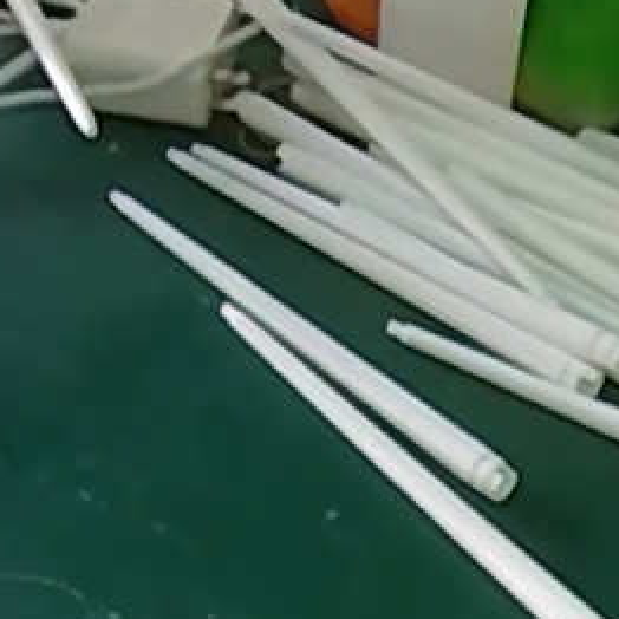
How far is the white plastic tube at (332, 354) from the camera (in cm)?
44.5
